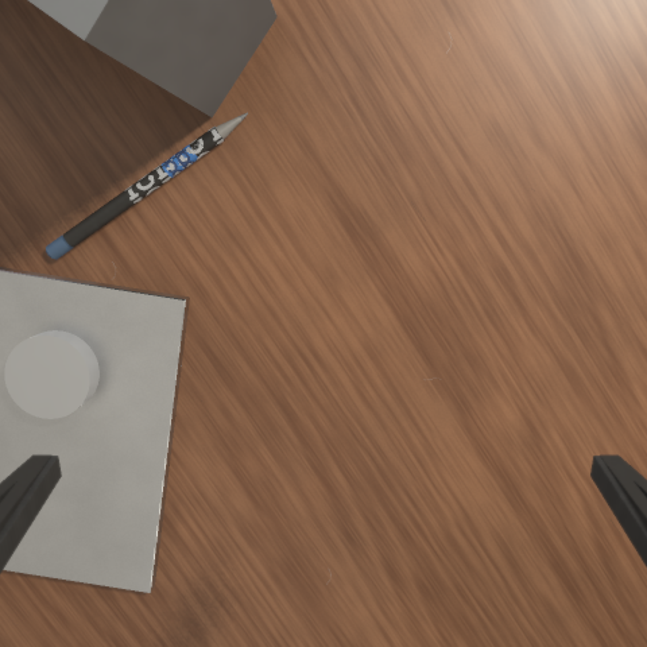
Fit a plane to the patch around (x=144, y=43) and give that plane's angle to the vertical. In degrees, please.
0
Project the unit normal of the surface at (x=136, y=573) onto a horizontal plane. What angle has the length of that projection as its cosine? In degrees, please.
90
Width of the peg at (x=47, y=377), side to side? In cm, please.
4
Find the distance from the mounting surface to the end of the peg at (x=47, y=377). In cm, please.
1
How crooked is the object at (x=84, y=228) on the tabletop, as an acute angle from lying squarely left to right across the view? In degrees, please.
34
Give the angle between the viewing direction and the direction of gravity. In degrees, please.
10
